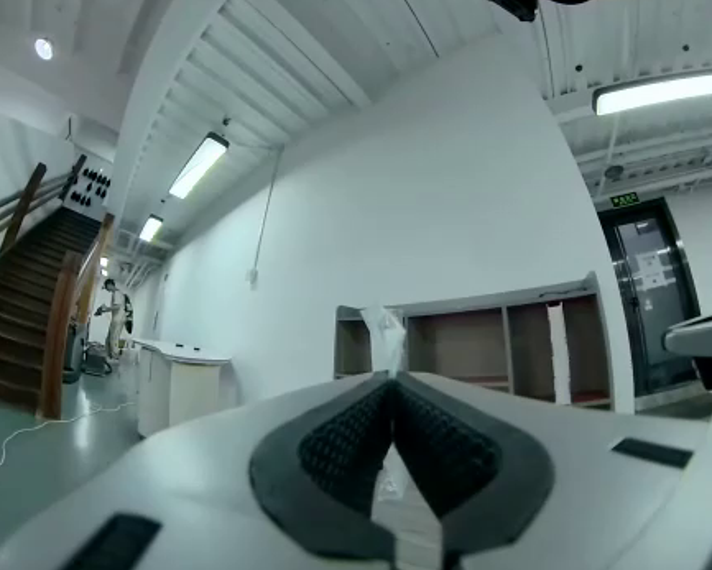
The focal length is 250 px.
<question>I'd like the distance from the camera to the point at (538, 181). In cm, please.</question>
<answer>It's 70 centimeters away.</answer>
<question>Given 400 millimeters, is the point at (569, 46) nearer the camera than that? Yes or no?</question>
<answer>No.</answer>
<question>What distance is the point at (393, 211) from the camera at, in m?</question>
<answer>It's about 1.12 meters away.</answer>
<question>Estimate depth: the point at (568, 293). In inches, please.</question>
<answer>Approximately 20 inches.</answer>
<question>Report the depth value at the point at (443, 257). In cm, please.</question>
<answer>Approximately 92 centimeters.</answer>
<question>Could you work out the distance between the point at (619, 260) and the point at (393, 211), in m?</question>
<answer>Straight line: 3.09 meters.</answer>
